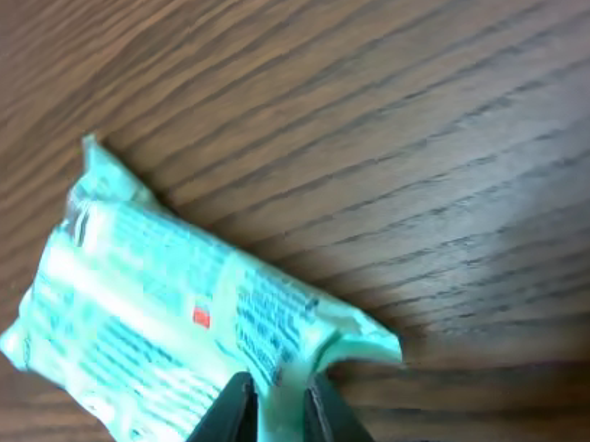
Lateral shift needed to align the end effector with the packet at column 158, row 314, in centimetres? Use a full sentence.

The sideways correction needed to align the end effector with the packet at column 158, row 314 is 3.5 cm to the left.

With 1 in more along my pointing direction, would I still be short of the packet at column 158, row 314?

Yep

